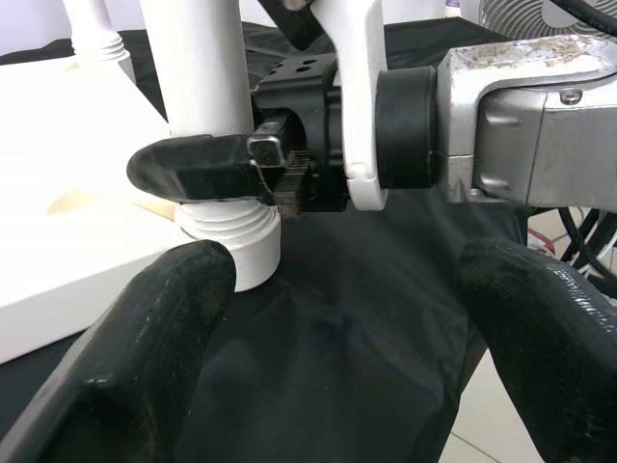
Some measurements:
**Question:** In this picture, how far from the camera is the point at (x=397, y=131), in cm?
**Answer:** 13.5 centimetres

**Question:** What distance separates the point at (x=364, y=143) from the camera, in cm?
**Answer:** 13.5 centimetres

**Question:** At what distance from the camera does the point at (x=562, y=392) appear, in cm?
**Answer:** 6.5 centimetres

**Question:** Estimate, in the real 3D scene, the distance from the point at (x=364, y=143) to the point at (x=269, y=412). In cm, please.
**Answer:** 12.6 centimetres

